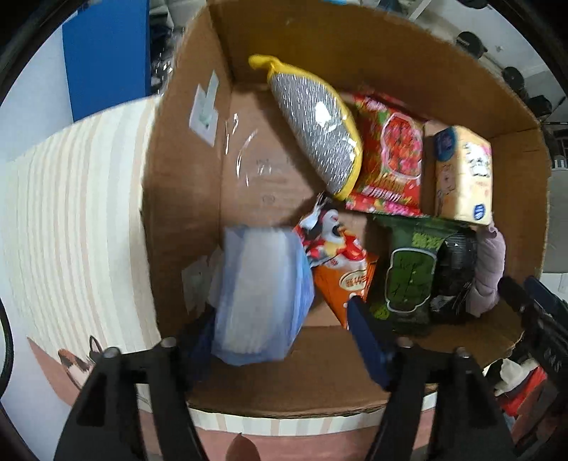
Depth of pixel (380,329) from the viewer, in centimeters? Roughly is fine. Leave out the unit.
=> 8
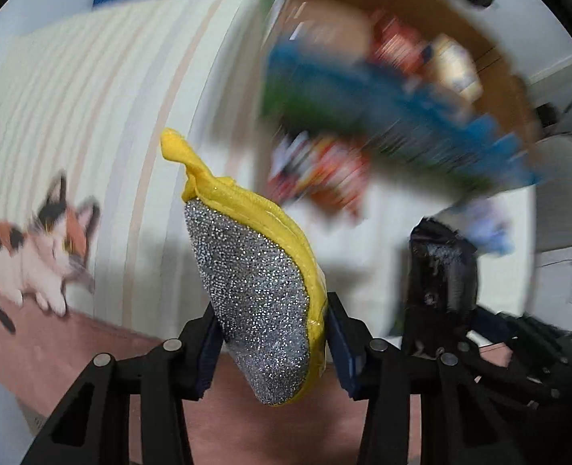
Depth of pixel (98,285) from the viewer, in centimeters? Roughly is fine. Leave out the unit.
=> 19
